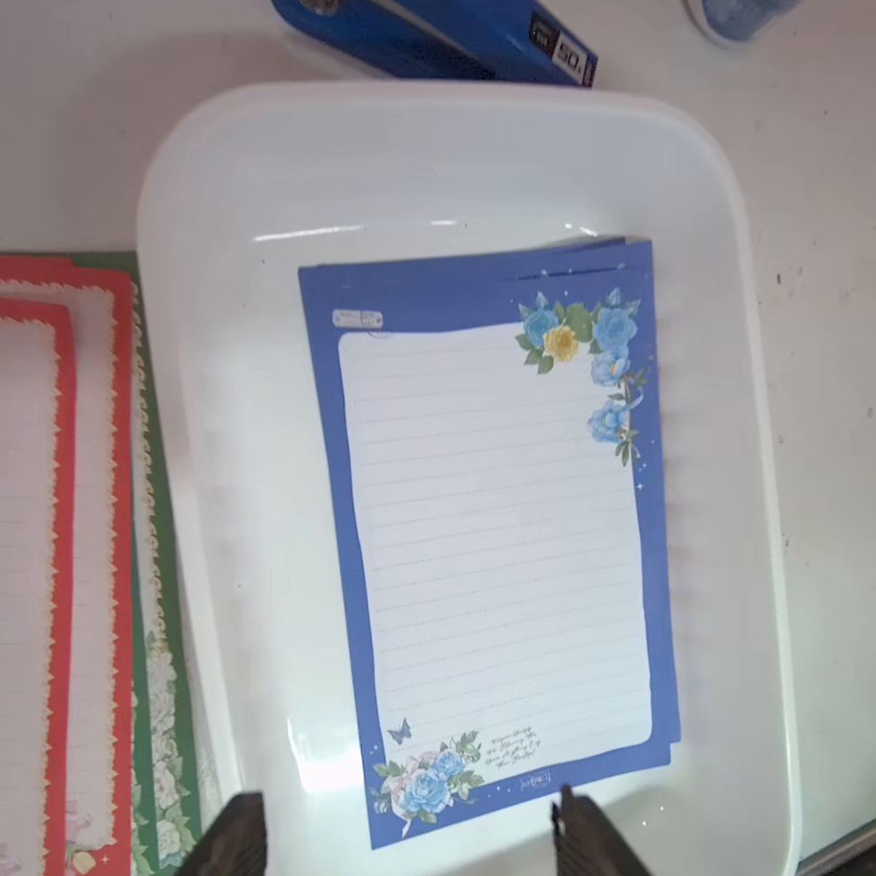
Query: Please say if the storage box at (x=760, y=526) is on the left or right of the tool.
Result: Right.
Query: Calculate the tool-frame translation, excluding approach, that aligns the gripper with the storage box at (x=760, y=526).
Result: 17.5 centimeters to the right / 5.5 centimeters down.
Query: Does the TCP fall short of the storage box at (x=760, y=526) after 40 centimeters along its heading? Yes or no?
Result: No.
